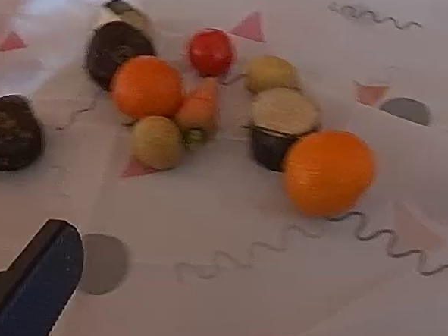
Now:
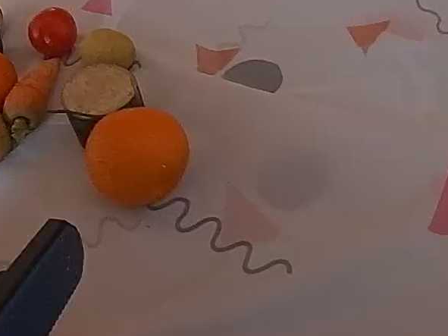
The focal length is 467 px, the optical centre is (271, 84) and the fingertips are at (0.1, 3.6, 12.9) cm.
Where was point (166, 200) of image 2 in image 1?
[344, 214]
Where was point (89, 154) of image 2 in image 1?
[295, 167]
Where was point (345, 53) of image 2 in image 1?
out of view
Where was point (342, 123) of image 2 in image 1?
out of view
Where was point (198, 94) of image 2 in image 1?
[364, 122]
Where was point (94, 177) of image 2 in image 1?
[292, 189]
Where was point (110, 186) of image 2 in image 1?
[312, 197]
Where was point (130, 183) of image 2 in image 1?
[331, 195]
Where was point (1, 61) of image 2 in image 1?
[171, 74]
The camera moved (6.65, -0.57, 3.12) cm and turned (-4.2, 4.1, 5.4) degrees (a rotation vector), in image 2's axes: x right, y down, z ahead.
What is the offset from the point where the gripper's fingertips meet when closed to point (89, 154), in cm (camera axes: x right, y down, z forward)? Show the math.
Same point in image 1: (295, 167)
Lens distortion: large, but it mostly cancels out here
Corrected for the turn = (295, 167) rotated by (4.2, -4.1, -5.4) degrees = (268, 131)
Shift in x = 268 − 89 = 179 px
Pixels from centre = 268 − 271 = -3 px
Depth = (focal length × move right − pixels from centre × move ahead) ÷ shift = (467 × 6.65 − (-3) × 3.12) ÷ 179 = (3105.55 − (-9.36)) ÷ 179 = 3114.91 ÷ 179 = 17.4 cm
Right of the camera ≈ -7.2 cm
Down from the camera ≈ 2.8 cm
From the fingertips = (right, down, depth) − fingertips = (-7.2, 2.8, 17.4) − (0.1, 3.6, 12.9) = (-7.3, -0.8, 4.5) cm
Would the fingertips close on that exact spot? no
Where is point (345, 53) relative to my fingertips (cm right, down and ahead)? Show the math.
Same point in image 1: out of view, so can't triangulate
Depth by eye ≈ 23.6 cm
Right of the camera = (x − centre x) × depth ÷ focal length = (345 − 271) × 23.6 ÷ 467 = 3.7 cm
Down from the camera = (y − centre y) × depth ÷ focal length = (53 − 84) × 23.6 ÷ 467 = -1.6 cm
From the fingertips = (right, down, depth) − fingertips = (3.7, -1.6, 23.6) − (0.1, 3.6, 12.9) = (3.6, -5.2, 10.7) cm
Would the fingertips close on that exact spot? no
